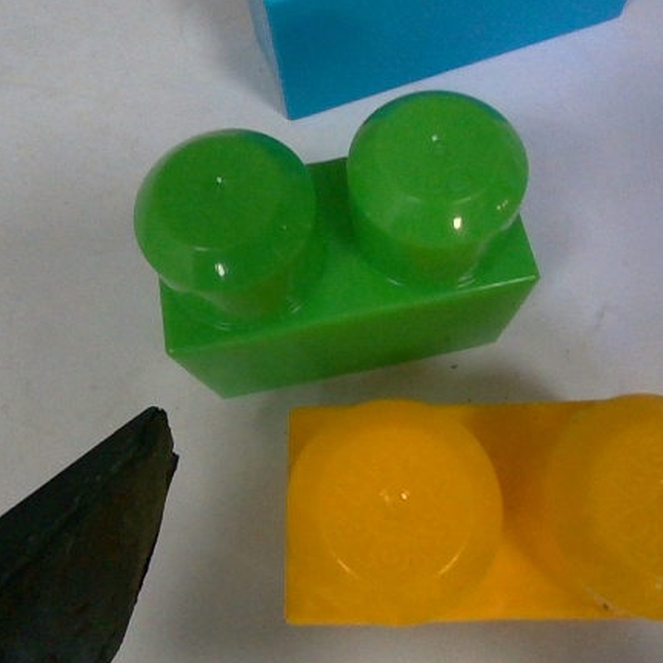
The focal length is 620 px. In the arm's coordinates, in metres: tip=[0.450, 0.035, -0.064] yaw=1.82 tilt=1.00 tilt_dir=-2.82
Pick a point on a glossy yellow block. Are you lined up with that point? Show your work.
Glossy yellow block: pixel (522, 513)
Going straight down, the gripper lands at: (411, 448)
Error right in the picture ≈ 0.015 m
Error up in the picture ≈ -0.012 m
Picture right, in the arm's axes = (cos(yaw), sin(yaw)) = (cos(1.82), sin(1.82)) = (-0.247, 0.969)
Picture up, in the arm's axes = (-sin(yaw), cos(yaw)) = (-0.969, -0.247)
Move = error right × picture right + error up × picture up = 0.015 × (-0.247, 0.969) + (-0.012) × (-0.969, -0.247) = (0.008, 0.017) m
Goal = tip + move = (0.450, 0.035) + (0.008, 0.017) = (0.458, 0.052) m
Distance to move = √(0.008² + 0.017²) = 0.019 m
Lined up (within 0.02 m)? 0.019 < 0.02, so yes
